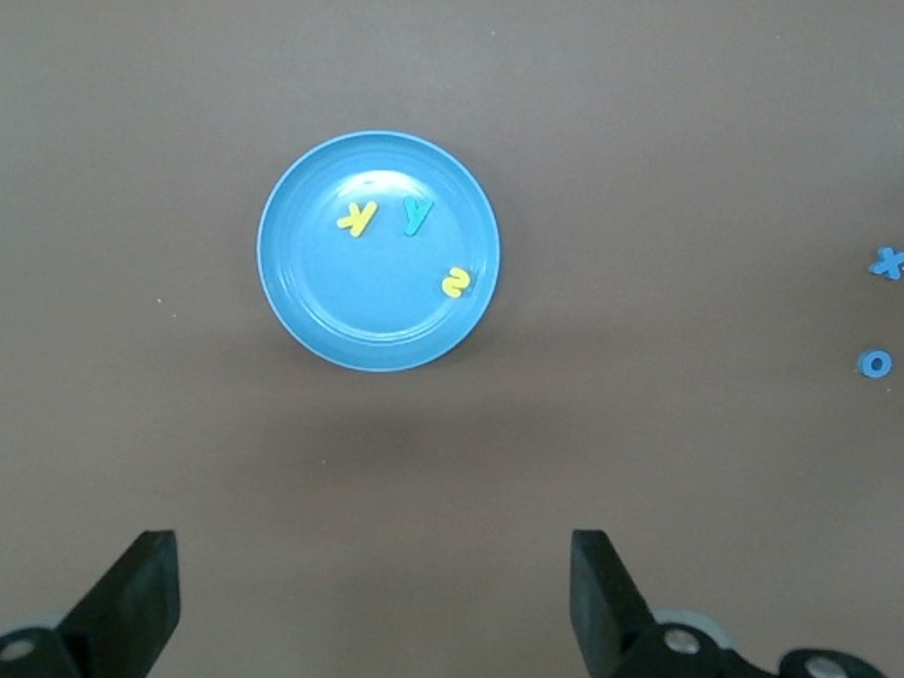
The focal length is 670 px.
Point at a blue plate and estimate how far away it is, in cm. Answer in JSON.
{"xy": [376, 241], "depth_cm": 56.1}
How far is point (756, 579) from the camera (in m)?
0.609
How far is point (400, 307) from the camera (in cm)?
56.7
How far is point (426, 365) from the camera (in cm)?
58.3
